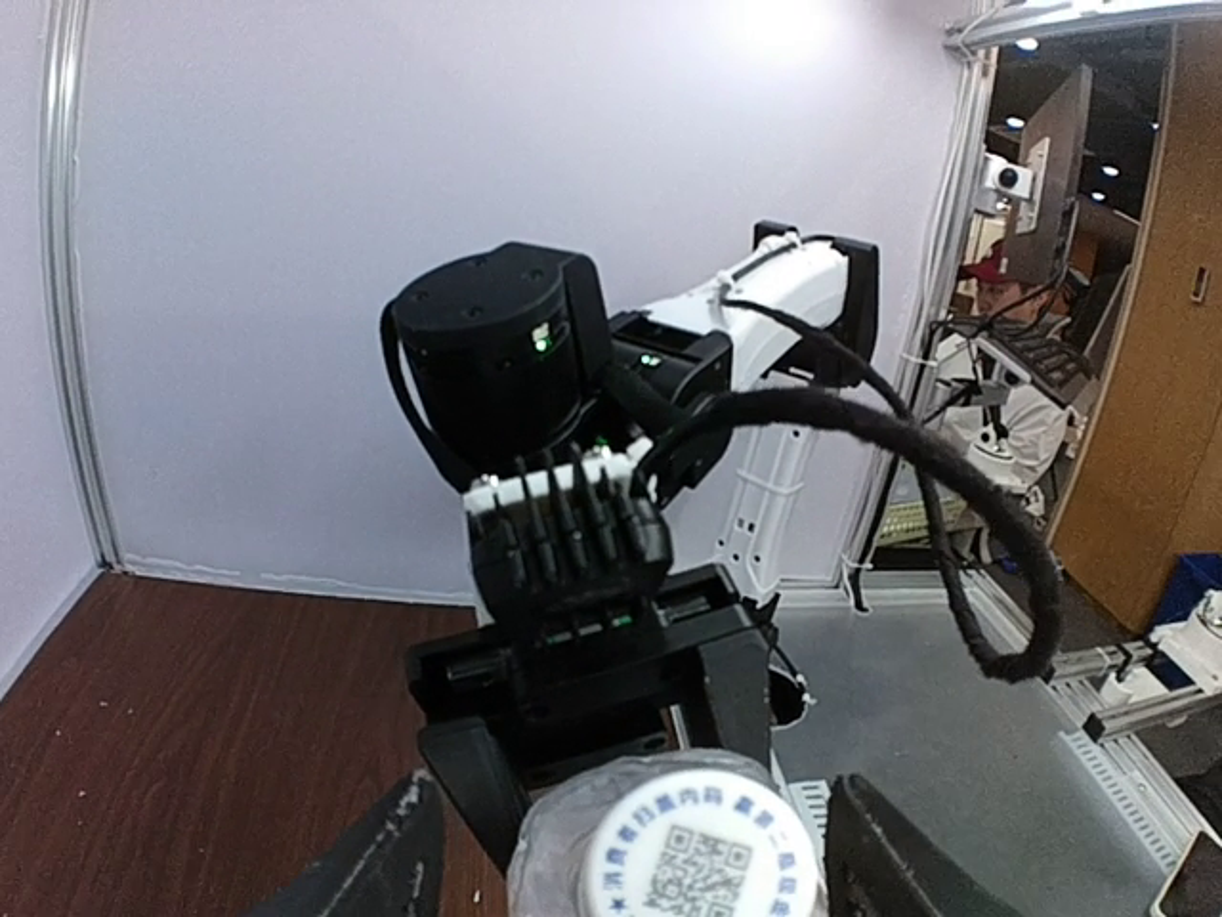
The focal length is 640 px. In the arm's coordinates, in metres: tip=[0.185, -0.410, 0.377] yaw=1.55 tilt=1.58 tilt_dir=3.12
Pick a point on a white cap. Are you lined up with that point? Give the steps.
White cap: at (701, 841)
Spot straight below the gripper: below the image
Gap right in the image ~ 0.005 m
Gap up in the image ~ -0.020 m (measured in the arm's xy plane; from this camera angle, the point appears above the landing spot)
Image right, in the arm's axes = (cos(yaw), sin(yaw)) = (cos(1.55), sin(1.55)) = (0.021, 1.000)
Image up, in the arm's axes = (-sin(yaw), cos(yaw)) = (-1.000, 0.021)
Move = gap right * image right + gap up * image up = 0.005 * (0.021, 1.000) + (-0.020) * (-1.000, 0.021) = (0.020, 0.005) m
Goal = tip + move = (0.185, -0.410) + (0.020, 0.005) = (0.205, -0.405) m
Length of the move = sqrt(0.020**2 + 0.005**2) = 0.021 m
Lined up (within 0.02 m)? 0.021 >= 0.02, so no
